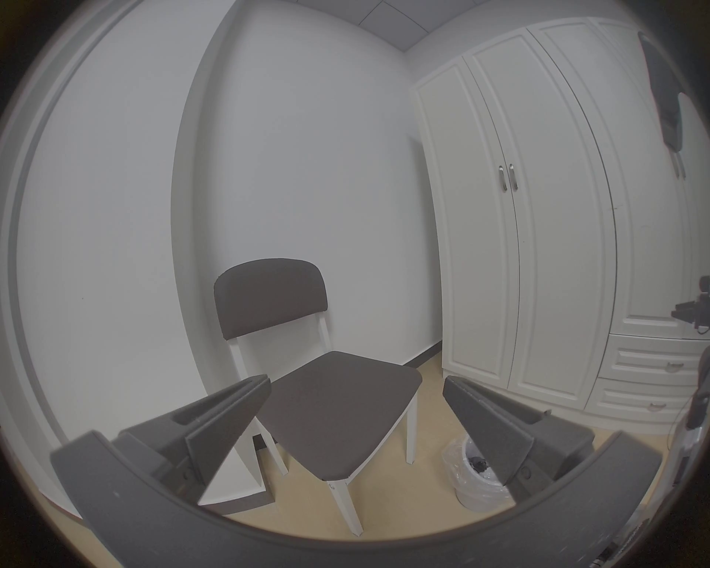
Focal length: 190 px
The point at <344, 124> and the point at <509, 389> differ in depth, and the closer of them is the point at <509, 389>.
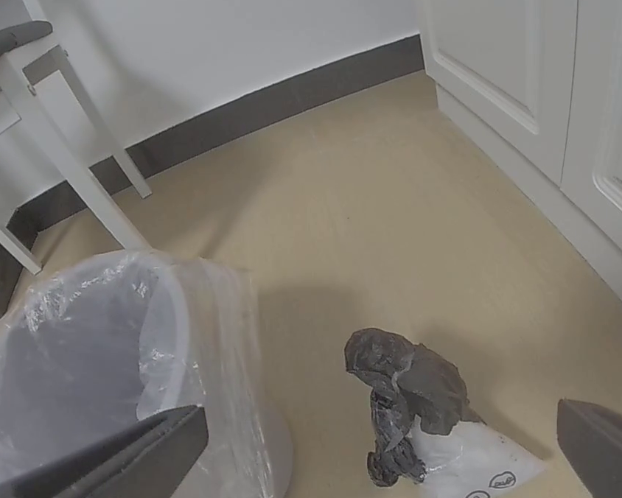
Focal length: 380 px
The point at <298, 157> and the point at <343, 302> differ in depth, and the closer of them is the point at <343, 302>.
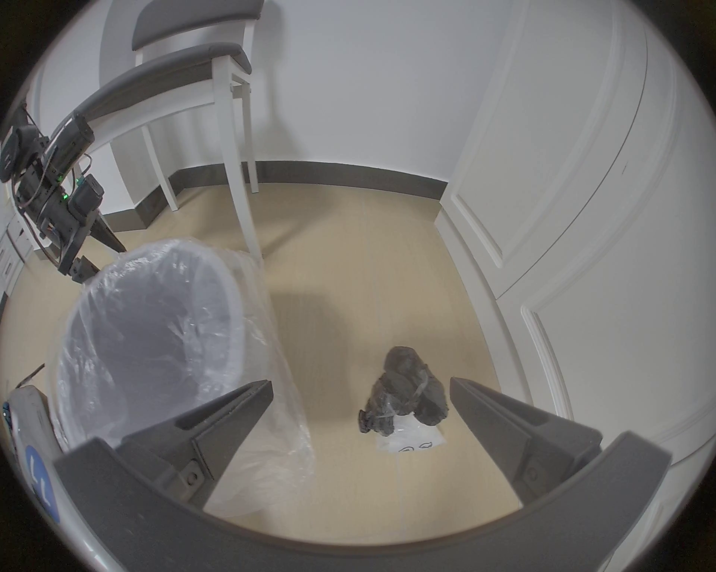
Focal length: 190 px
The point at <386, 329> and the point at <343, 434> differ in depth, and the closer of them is the point at <343, 434>.
